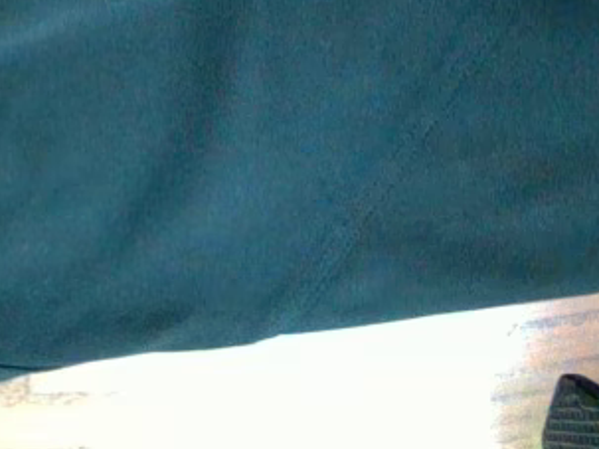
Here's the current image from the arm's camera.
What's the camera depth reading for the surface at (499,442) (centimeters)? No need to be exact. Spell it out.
twenty-one centimetres

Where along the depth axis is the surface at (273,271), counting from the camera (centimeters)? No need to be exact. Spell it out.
eighteen centimetres

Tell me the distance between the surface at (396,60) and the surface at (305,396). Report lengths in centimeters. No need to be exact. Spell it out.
eleven centimetres

